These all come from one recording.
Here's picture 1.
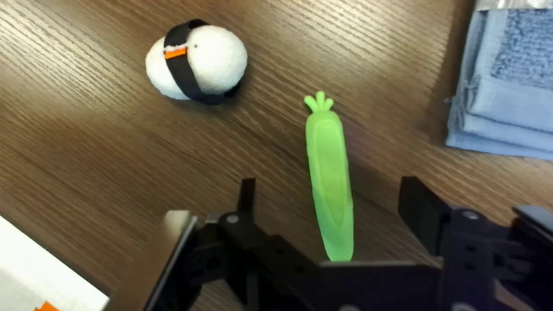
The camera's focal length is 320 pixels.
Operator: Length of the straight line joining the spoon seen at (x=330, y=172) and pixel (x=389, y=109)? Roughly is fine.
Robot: 5 cm
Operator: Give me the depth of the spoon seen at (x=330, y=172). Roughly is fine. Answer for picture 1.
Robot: 17 cm
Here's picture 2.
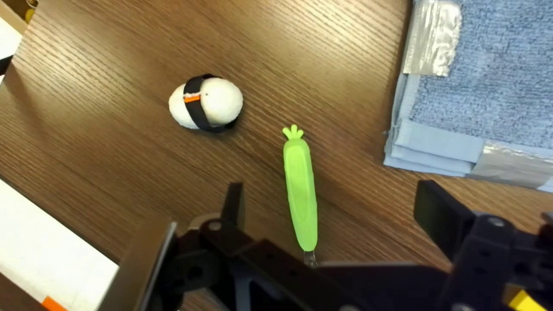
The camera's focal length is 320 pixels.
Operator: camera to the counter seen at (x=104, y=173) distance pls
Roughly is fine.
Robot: 29 cm
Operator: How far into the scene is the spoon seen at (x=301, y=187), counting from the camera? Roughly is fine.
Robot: 24 cm
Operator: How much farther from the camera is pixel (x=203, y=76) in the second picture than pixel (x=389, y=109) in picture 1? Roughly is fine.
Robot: 5 cm
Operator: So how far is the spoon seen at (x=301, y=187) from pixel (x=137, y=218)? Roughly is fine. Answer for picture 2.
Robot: 16 cm
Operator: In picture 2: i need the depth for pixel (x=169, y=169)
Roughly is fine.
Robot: 28 cm
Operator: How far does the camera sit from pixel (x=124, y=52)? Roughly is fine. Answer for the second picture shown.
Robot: 27 cm
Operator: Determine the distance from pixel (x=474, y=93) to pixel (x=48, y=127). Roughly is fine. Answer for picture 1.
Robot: 26 cm
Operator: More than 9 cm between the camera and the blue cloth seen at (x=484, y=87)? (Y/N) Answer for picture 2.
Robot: Y
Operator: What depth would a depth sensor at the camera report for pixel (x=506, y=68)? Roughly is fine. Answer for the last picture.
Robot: 20 cm
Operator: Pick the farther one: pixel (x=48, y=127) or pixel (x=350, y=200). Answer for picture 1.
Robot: pixel (x=48, y=127)
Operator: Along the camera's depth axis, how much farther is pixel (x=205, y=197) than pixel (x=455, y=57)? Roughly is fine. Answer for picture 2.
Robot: 7 cm
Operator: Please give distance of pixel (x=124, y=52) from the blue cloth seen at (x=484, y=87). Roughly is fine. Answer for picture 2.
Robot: 28 cm
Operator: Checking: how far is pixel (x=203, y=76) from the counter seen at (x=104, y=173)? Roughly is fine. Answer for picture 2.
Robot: 13 cm
